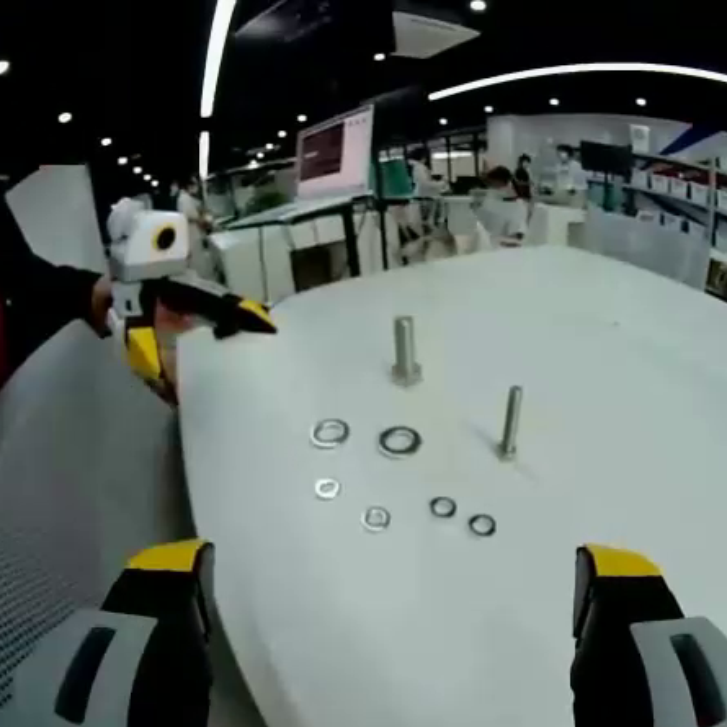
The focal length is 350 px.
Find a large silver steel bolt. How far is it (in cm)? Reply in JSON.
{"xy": [407, 371], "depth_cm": 34.6}
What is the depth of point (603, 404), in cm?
29.2
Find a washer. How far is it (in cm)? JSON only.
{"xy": [401, 432], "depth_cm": 29.2}
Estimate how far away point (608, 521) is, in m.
0.190
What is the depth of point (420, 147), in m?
3.460
